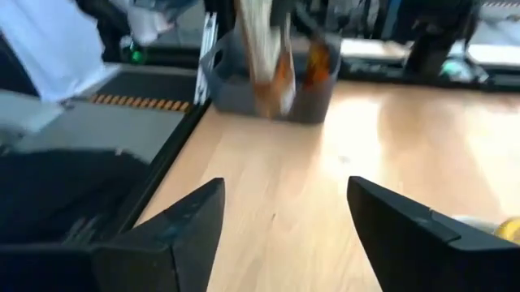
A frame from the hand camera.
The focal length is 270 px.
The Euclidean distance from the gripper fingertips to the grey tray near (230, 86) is 30 cm.
